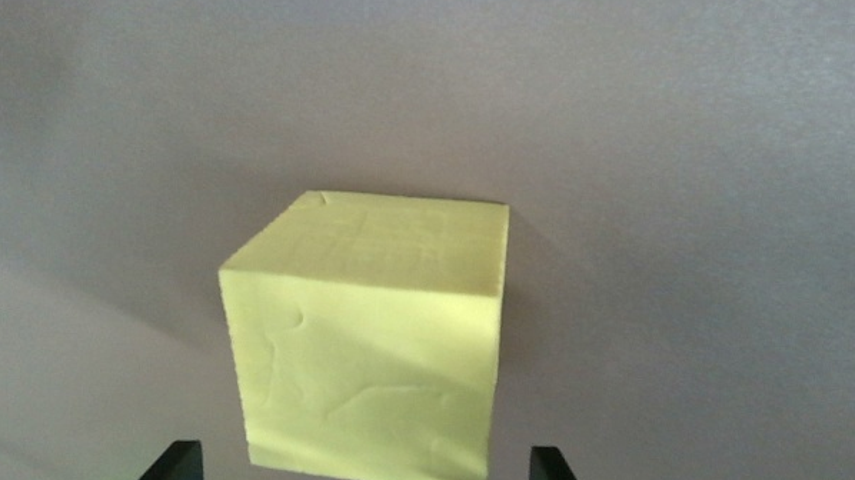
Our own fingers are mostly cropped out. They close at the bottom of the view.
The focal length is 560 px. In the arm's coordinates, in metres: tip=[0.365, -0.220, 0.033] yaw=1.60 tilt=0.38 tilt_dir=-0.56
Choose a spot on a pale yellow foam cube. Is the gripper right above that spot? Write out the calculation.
Pale yellow foam cube: pixel (363, 297)
Going straight down, the gripper lands at: (398, 390)
Offset right in the picture ≈ 0.008 m, after correcting for the viewing angle (in raw pixels, the point is left of the landing spot)
Offset up in the picture ≈ 0.069 m
Picture right, in the arm's axes = (cos(yaw), sin(yaw)) = (cos(1.60), sin(1.60)) = (-0.029, 1.000)
Picture up, in the arm's axes = (-sin(yaw), cos(yaw)) = (-1.000, -0.029)
Move = offset right · picture right + offset up · picture up = 0.008 · (-0.029, 1.000) + 0.069 · (-1.000, -0.029) = (-0.069, 0.006) m
New position = tip + move = (0.365, -0.220) + (-0.069, 0.006) = (0.296, -0.214) m
Length of the move = √((-0.069)² + 0.006²) = 0.069 m
Lined up (within 0.02 m)? 0.069 ≥ 0.02, so no
